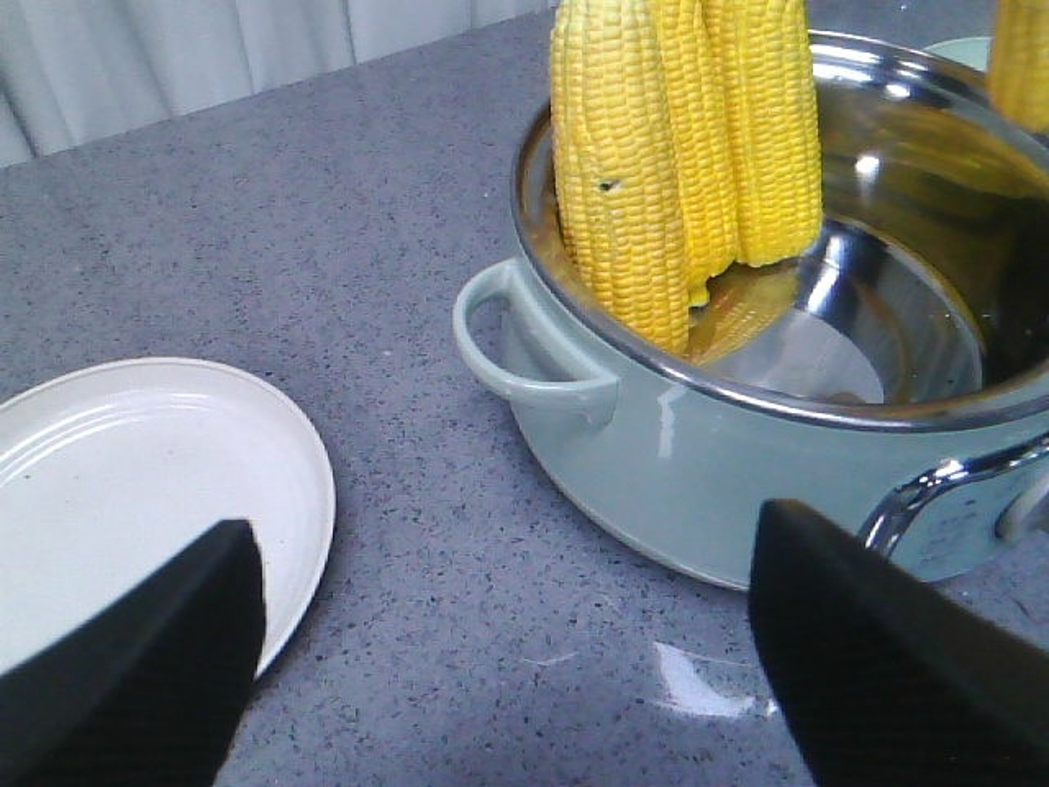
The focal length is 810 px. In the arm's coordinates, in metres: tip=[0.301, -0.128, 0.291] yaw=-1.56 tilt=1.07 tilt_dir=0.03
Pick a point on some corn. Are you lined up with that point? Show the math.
Corn: pixel (1028, 31)
Spot straight below the gripper: below the image
Gap right in the image ~ 0.142 m
Gap up in the image ~ 0.153 m
Image right, in the arm's axes = (cos(yaw), sin(yaw)) = (cos(-1.56), sin(-1.56)) = (0.011, -1.000)
Image up, in the arm's axes = (-sin(yaw), cos(yaw)) = (1.000, 0.011)
Move = gap right * image right + gap up * image up = 0.142 * (0.011, -1.000) + 0.153 * (1.000, 0.011) = (0.155, -0.140) m
Target = tip + move = (0.301, -0.128) + (0.155, -0.140) = (0.456, -0.268) m
Distance to move = sqrt(0.155**2 + (-0.140)**2) = 0.209 m
Lined up (within 0.02 m)? 0.209 >= 0.02, so no
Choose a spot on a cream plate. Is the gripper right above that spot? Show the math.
Cream plate: pixel (128, 454)
Spot straight below the gripper: below the image
Gap right in the image ~ -0.182 m
Gap up in the image ~ 0.162 m
Image right, in the arm's axes = (cos(yaw), sin(yaw)) = (cos(-1.56), sin(-1.56)) = (0.011, -1.000)
Image up, in the arm's axes = (-sin(yaw), cos(yaw)) = (1.000, 0.011)
Move = gap right * image right + gap up * image up = -0.182 * (0.011, -1.000) + 0.162 * (1.000, 0.011) = (0.160, 0.184) m
Target = tip + move = (0.301, -0.128) + (0.160, 0.184) = (0.461, 0.056) m
Distance to move = sqrt(0.160**2 + 0.184**2) = 0.244 m
Lined up (within 0.02 m)? 0.244 >= 0.02, so no
